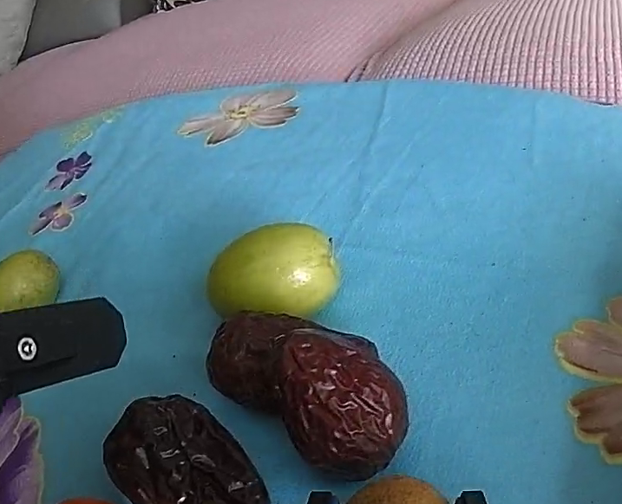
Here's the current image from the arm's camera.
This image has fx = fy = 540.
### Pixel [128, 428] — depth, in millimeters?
142 millimeters.

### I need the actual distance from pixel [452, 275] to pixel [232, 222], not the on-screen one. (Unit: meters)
0.114 meters.

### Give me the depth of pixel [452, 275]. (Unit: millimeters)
198 millimeters.

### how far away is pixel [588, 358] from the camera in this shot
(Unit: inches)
6.1 inches.

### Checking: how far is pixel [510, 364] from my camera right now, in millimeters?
160 millimeters.

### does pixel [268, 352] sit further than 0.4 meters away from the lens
No.

